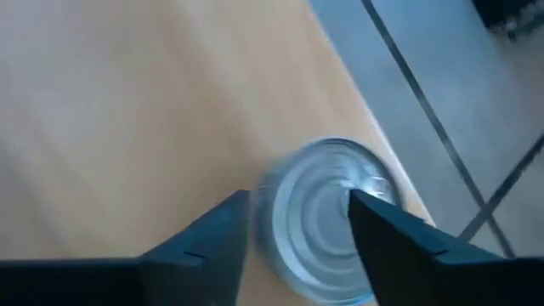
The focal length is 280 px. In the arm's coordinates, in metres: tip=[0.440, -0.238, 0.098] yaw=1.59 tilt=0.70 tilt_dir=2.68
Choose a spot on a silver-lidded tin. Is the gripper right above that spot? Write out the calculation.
Silver-lidded tin: at (303, 230)
Where the gripper would land: (282, 204)
Gap right in the picture ≈ 0.011 m
Gap up in the picture ≈ -0.011 m
Picture right, in the arm's axes = (cos(yaw), sin(yaw)) = (cos(1.59), sin(1.59)) = (-0.019, 1.000)
Picture up, in the arm's axes = (-sin(yaw), cos(yaw)) = (-1.000, -0.019)
Move = gap right × picture right + gap up × picture up = 0.011 × (-0.019, 1.000) + (-0.011) × (-1.000, -0.019) = (0.011, 0.011) m
New position = tip + move = (0.440, -0.238) + (0.011, 0.011) = (0.451, -0.227) m
Length of the move = √(0.011² + 0.011²) = 0.016 m
Lined up (within 0.02 m)? 0.016 < 0.02, so yes
